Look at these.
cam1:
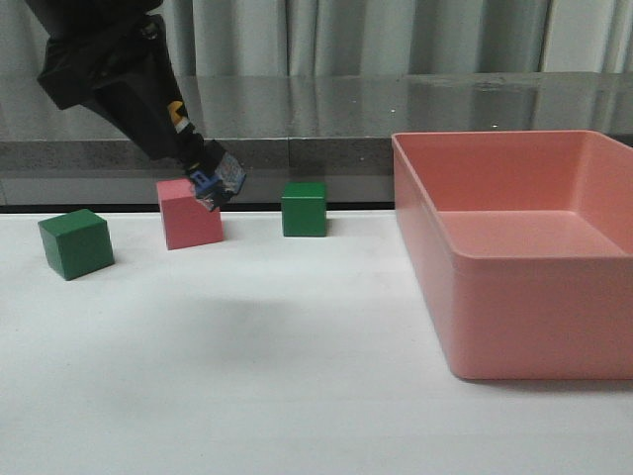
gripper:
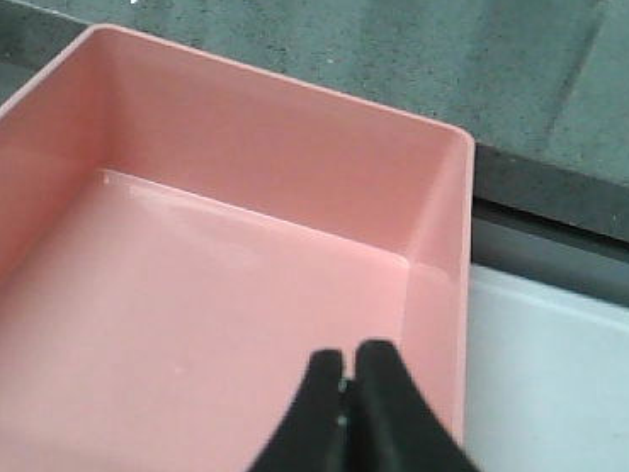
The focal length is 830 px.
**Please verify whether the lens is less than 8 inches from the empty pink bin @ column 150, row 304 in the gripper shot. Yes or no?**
No.

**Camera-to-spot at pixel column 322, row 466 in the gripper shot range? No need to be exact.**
Around 3 inches.

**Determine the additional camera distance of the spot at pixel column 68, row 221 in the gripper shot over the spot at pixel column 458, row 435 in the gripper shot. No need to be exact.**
Around 8 inches.

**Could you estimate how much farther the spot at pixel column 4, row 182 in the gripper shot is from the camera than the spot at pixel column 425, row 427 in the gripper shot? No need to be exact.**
Around 13 inches.

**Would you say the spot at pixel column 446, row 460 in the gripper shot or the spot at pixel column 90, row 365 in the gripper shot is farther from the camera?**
The spot at pixel column 90, row 365 in the gripper shot.

